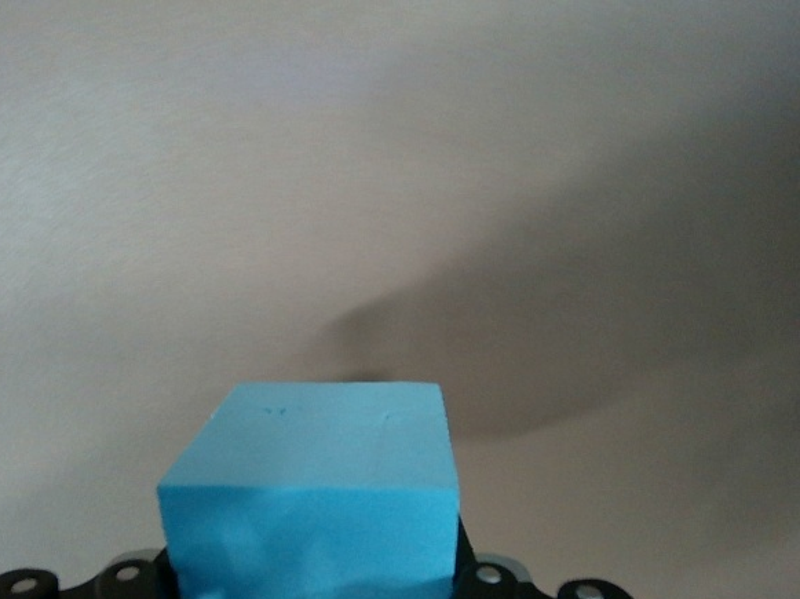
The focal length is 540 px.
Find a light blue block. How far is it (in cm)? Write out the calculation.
Location: (309, 506)
Endpoints: (163, 521), (456, 521)
Apparent size = 456 - 163 = 293 px
Real size ≈ 5.9 cm
Distance = focal length · real size / apparent size = 540 · 5.9 / 293 = 10.9 cm
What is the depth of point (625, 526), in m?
0.24
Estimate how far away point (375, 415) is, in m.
0.14
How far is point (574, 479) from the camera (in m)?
0.23
